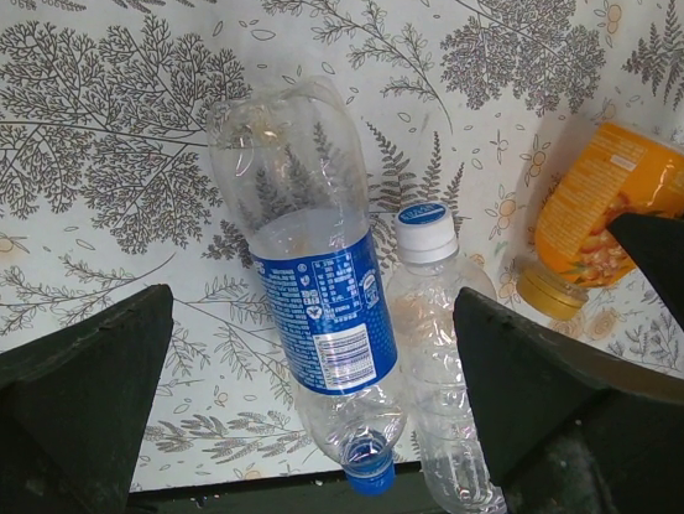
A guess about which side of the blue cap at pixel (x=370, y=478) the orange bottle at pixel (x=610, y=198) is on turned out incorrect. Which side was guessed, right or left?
left
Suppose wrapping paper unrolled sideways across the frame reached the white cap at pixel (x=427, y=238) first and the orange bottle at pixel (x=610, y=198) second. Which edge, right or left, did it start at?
left
